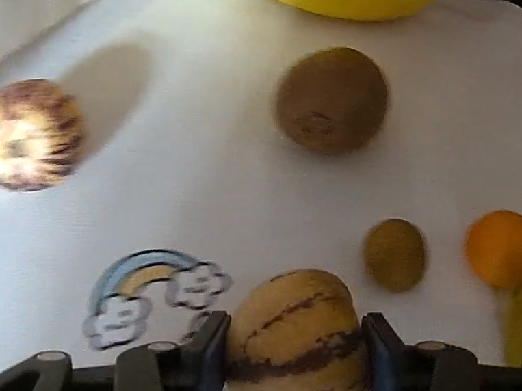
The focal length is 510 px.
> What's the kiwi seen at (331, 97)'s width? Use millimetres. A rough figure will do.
54 mm
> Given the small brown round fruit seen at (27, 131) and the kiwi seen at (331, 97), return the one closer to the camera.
the small brown round fruit
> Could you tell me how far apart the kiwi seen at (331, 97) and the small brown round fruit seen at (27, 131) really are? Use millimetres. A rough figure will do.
135 mm
